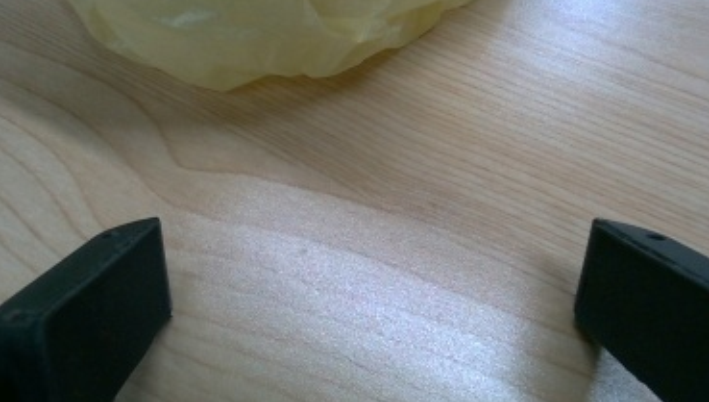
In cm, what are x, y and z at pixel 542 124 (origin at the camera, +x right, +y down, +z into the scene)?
(5.4, -2.2, 12.3)

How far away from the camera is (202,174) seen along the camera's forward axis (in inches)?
4.37

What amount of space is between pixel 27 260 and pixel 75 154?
0.031 m

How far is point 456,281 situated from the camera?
0.329 feet

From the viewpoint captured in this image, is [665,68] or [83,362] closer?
[83,362]

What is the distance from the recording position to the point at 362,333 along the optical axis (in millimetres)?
94

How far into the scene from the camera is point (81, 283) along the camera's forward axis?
0.060 meters

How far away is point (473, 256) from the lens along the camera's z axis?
10.3cm

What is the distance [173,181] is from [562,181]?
10.4cm

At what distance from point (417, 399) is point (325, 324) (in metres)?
0.025

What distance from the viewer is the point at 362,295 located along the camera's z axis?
0.321ft

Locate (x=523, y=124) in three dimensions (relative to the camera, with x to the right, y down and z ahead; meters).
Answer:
(0.049, -0.022, 0.123)

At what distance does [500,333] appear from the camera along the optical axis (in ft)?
0.312

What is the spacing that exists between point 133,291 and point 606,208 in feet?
0.369

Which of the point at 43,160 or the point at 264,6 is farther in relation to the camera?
the point at 43,160

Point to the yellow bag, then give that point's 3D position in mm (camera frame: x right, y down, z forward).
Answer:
[264, 22], at (-20, -40, 93)

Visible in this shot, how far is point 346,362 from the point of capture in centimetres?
9.1

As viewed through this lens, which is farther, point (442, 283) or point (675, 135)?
point (675, 135)
